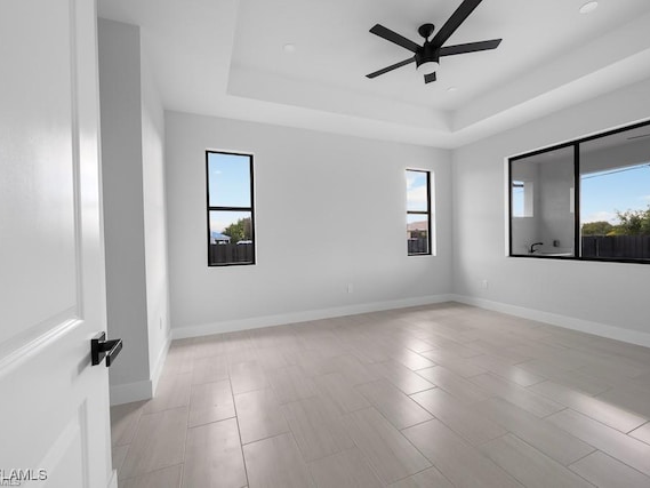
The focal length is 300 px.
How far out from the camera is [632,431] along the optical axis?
1.73 metres

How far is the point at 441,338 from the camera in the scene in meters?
3.38

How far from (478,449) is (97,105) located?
7.65 feet

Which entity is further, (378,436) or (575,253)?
(575,253)

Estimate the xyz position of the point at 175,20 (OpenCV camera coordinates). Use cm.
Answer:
(-108, -162, 217)

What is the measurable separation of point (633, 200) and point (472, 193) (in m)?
1.94

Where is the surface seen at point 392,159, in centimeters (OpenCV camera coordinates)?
(111, -138, 482)

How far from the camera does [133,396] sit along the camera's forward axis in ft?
7.33

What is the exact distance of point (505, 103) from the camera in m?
3.65

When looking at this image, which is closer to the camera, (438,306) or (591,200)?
(591,200)

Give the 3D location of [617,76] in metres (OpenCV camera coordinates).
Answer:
(2.93, -1.68, 2.88)

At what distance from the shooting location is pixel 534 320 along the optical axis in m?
3.98

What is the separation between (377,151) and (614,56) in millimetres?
2750

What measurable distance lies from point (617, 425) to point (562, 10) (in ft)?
10.5

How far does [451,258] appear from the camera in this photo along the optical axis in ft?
17.5

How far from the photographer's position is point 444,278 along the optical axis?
17.3ft

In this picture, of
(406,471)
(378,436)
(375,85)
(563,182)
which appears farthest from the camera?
(563,182)

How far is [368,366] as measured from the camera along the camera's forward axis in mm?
2719

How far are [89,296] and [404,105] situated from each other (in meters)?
4.28

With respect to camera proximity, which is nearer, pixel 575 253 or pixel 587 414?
pixel 587 414

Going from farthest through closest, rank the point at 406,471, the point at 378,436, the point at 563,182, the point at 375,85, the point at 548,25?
the point at 563,182 > the point at 375,85 > the point at 548,25 > the point at 378,436 > the point at 406,471

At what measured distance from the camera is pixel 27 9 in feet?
1.83

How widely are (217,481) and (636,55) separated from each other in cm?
449
